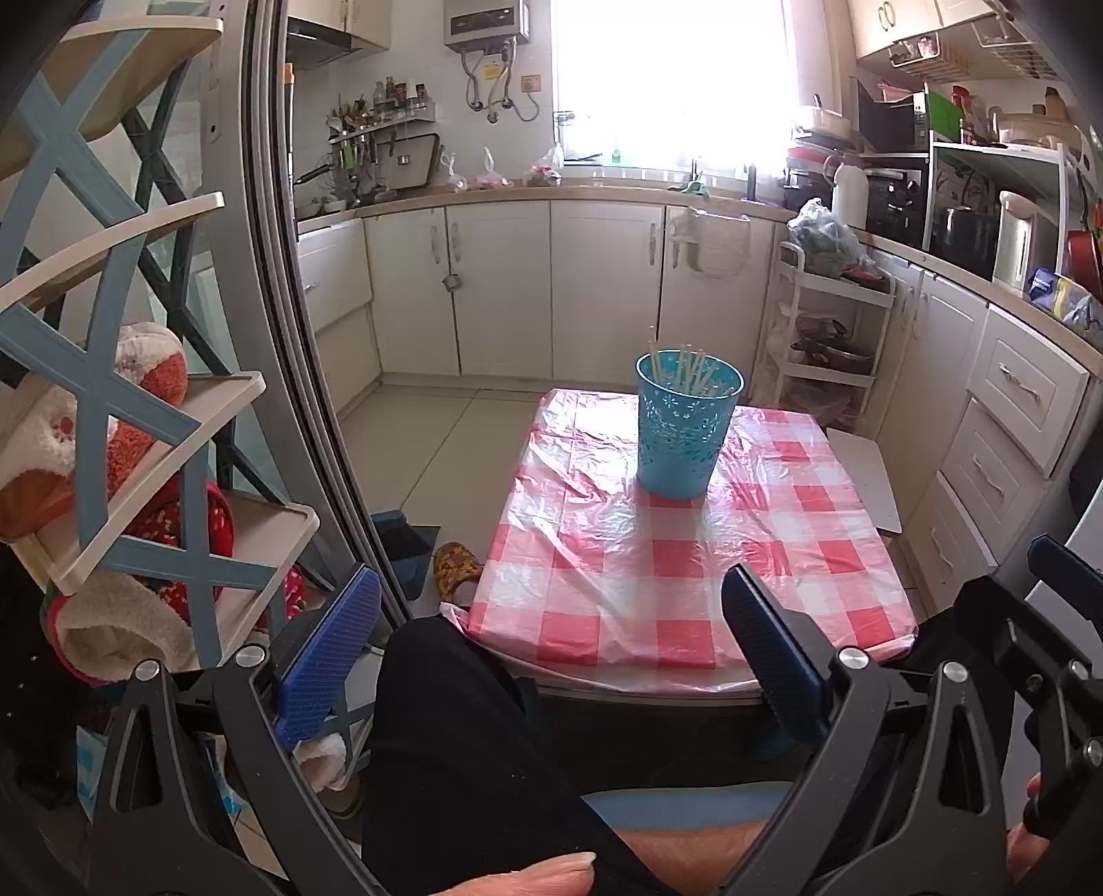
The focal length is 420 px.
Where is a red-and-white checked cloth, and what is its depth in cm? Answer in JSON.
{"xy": [599, 586], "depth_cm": 41.5}
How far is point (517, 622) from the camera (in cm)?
37.5
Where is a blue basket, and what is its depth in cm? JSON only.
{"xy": [683, 431], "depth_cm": 45.6}
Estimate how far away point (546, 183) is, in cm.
141.9
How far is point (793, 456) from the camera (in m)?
0.589
